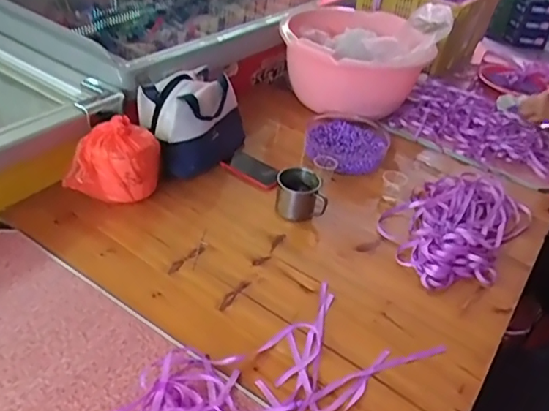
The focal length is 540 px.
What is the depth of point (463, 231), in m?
1.068
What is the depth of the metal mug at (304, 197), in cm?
109.0
